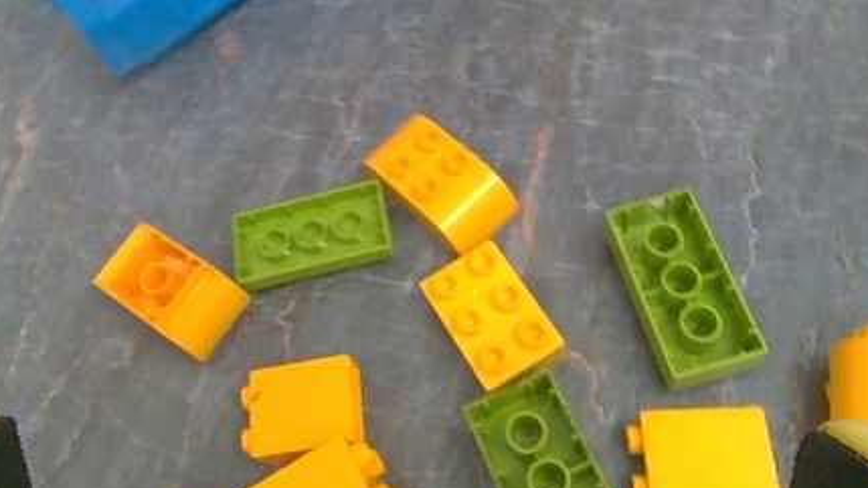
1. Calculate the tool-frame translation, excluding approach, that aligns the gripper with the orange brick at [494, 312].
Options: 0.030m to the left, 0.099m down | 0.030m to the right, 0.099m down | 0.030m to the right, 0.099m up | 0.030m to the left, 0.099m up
0.030m to the right, 0.099m down
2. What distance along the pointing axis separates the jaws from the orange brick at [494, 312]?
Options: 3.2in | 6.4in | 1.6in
6.4in
